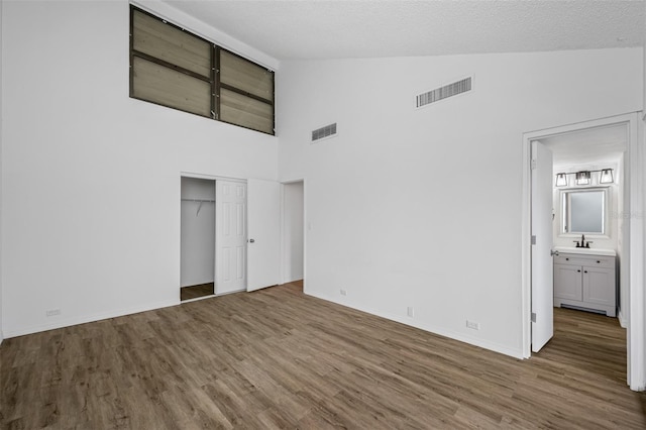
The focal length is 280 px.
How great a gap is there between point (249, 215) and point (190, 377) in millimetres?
3146

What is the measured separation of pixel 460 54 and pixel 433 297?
281cm

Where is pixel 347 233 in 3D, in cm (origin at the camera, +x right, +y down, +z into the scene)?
(39, 30, 443)

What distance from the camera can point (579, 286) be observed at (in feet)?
13.2

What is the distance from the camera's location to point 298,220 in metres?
6.18

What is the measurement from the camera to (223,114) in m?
5.10

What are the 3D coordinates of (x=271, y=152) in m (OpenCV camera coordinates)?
(-1.07, -1.28, 5.77)

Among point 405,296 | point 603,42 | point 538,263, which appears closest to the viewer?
point 603,42

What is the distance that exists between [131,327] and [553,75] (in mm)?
5355

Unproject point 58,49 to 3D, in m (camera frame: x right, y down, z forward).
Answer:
(-3.35, -2.09, 3.53)

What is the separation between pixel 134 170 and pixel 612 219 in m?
7.22

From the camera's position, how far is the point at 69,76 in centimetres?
360

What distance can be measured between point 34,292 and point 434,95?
5.38m

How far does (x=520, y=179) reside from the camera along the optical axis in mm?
2764

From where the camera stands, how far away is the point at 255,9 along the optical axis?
377cm

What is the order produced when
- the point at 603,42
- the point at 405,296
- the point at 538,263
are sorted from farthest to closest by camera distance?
the point at 405,296 → the point at 538,263 → the point at 603,42

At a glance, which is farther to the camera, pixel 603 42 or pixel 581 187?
pixel 581 187

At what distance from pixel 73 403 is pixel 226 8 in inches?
190

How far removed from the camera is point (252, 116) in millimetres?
5570

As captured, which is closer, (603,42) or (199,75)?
(603,42)

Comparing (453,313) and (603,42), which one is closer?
(603,42)

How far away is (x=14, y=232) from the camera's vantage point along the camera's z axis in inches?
128

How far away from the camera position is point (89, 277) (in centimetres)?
370
